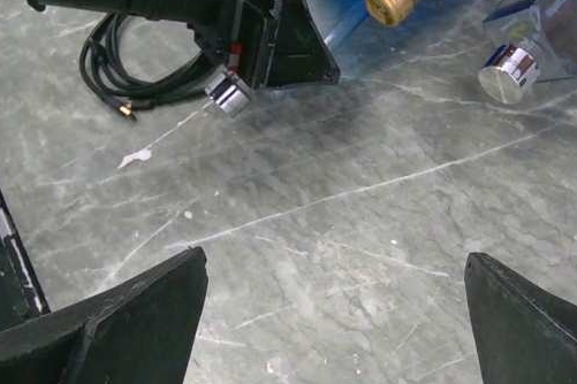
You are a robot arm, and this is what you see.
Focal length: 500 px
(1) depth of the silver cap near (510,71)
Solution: 319 millimeters
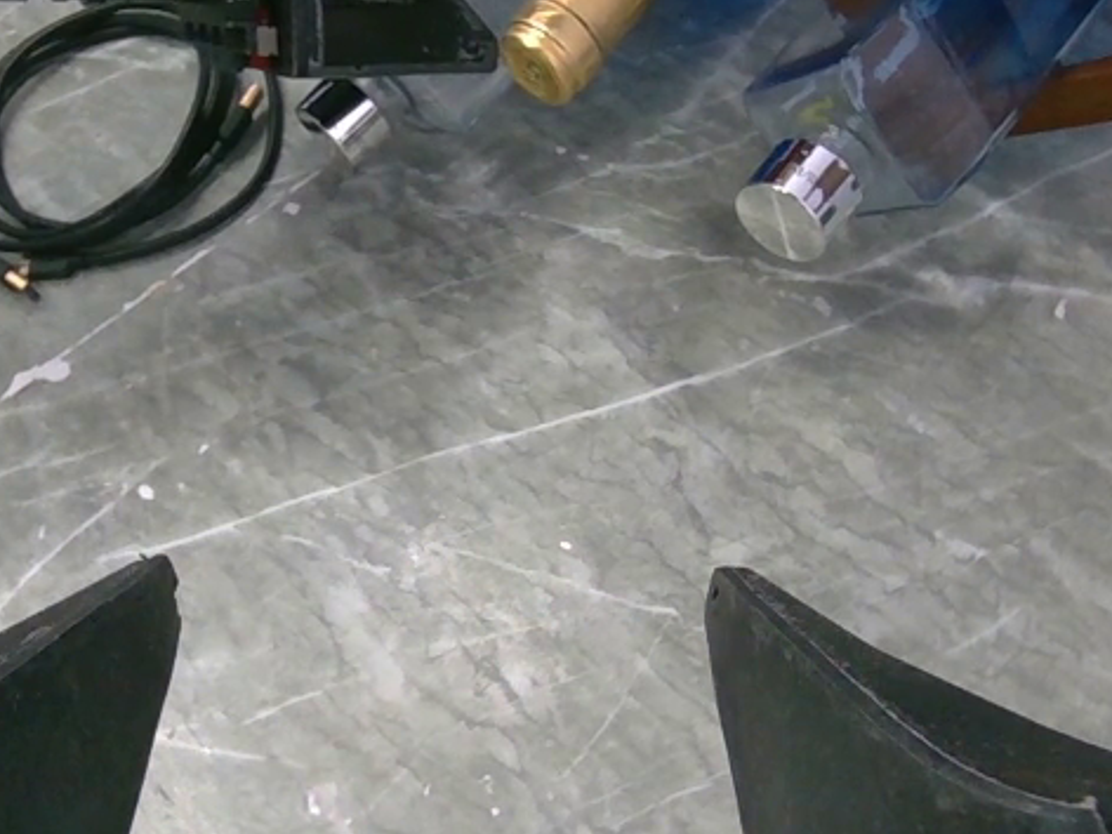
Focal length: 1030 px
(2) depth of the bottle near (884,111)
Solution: 314 millimeters
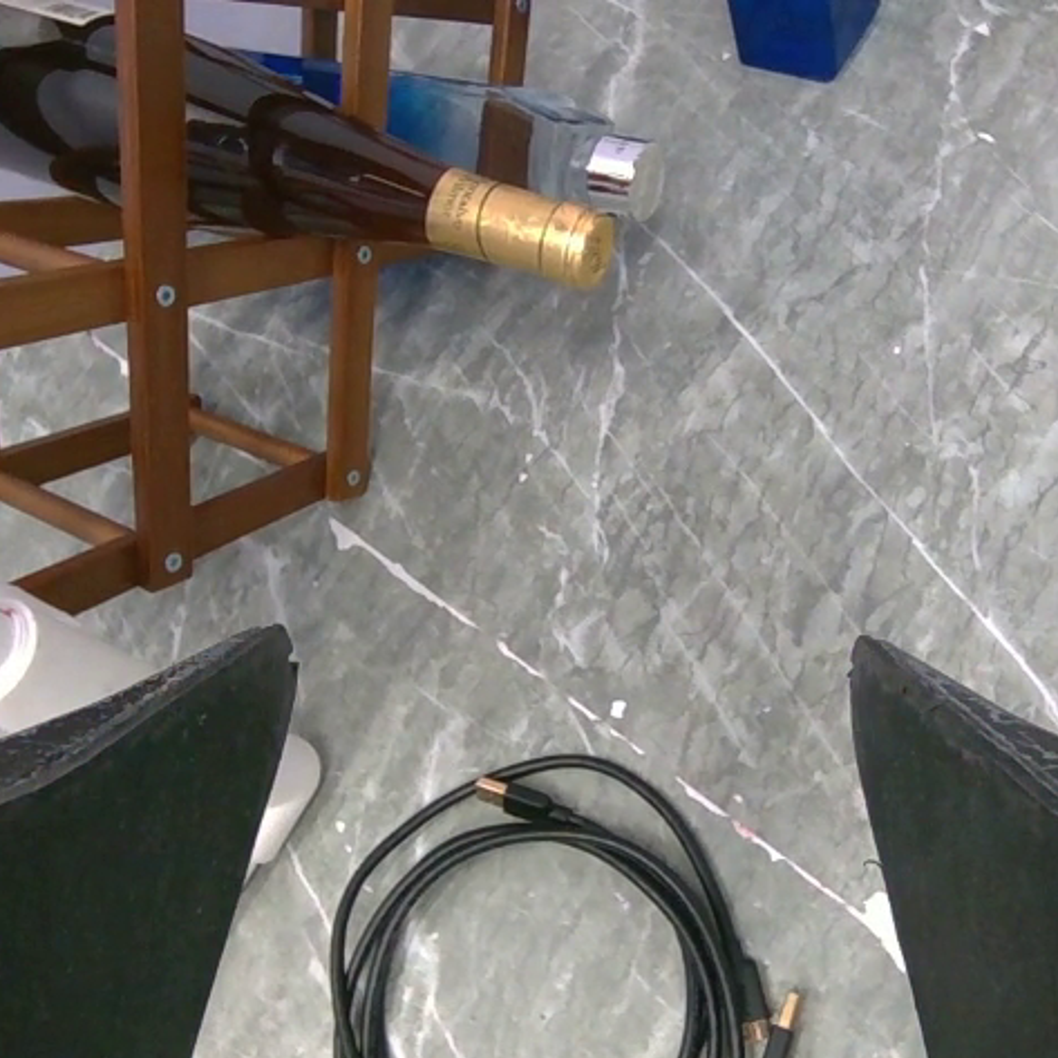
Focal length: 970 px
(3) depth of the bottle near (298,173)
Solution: 360 millimeters
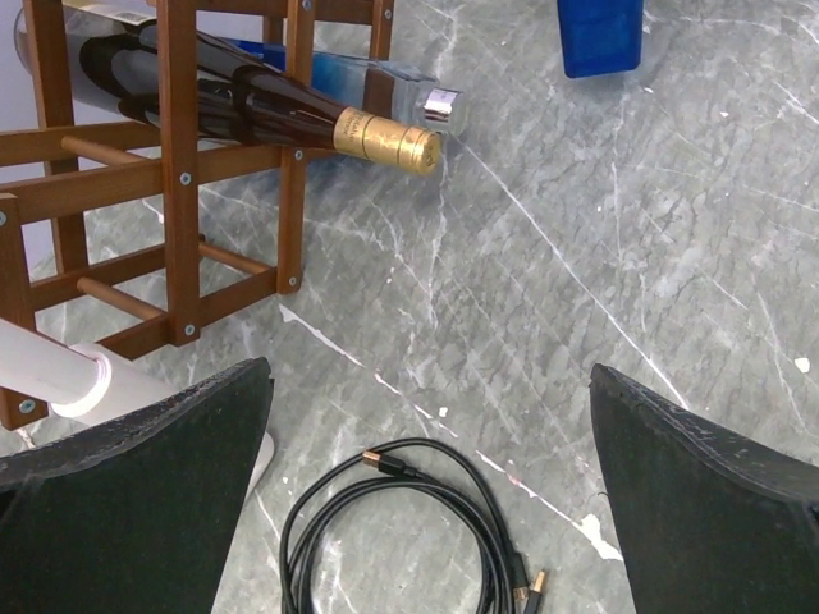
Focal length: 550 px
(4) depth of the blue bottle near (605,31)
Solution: 411 millimeters
